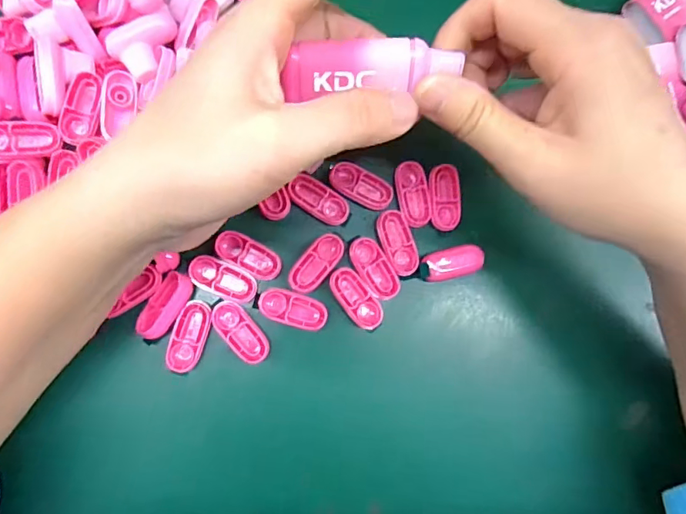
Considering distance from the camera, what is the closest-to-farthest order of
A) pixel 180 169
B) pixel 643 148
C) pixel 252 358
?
pixel 180 169 < pixel 643 148 < pixel 252 358

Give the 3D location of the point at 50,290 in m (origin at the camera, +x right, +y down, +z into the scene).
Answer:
(-0.095, 0.011, 0.156)

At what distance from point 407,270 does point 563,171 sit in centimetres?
9.7

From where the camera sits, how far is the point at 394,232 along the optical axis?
251 mm

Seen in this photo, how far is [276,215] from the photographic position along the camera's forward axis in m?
0.244

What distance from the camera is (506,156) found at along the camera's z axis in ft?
0.591

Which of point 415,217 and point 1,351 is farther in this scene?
point 415,217

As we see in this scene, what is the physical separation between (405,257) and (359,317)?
1.55 inches

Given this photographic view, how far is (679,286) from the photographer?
18.8cm

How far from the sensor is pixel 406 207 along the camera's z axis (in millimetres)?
252

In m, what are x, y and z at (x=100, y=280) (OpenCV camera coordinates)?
(-0.083, 0.008, 0.164)

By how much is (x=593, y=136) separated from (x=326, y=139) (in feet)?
0.295

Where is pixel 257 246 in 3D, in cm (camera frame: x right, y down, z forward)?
(-4.2, -0.5, 24.0)

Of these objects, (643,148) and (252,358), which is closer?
(643,148)

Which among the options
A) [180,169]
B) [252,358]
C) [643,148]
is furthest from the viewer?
[252,358]

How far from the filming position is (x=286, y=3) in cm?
16.1

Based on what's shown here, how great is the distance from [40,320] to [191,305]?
7.7 centimetres

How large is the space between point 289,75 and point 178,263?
0.108 m

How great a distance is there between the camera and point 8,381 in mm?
170

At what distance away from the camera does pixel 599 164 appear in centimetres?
16.5

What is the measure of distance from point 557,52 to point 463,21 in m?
0.037

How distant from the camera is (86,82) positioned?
0.224 m
